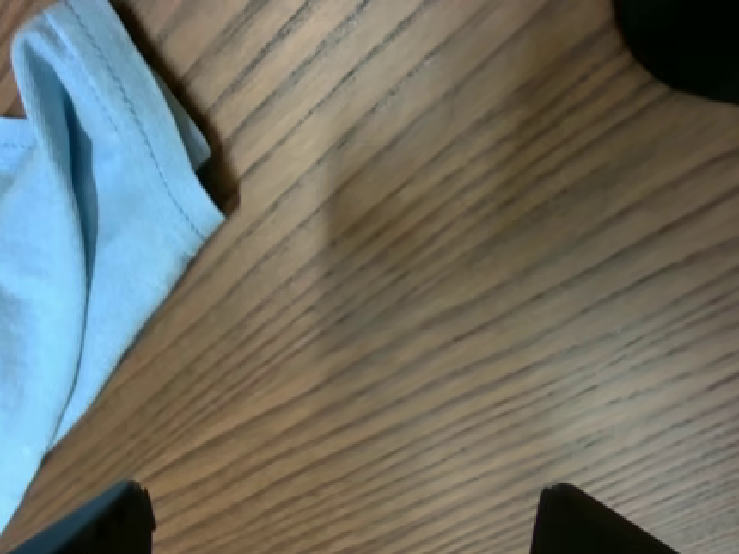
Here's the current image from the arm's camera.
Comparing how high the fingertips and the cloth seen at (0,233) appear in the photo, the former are lower.
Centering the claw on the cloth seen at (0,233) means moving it 113 mm left and 18 mm up.
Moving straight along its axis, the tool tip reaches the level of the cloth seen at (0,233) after 104 mm.
